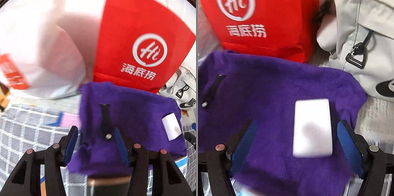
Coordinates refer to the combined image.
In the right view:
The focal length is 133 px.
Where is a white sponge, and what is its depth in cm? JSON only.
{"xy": [312, 126], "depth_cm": 16.9}
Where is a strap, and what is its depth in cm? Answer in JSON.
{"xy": [211, 90], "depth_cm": 25.3}
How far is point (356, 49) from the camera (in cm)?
18.2
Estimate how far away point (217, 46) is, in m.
0.302
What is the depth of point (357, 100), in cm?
18.4
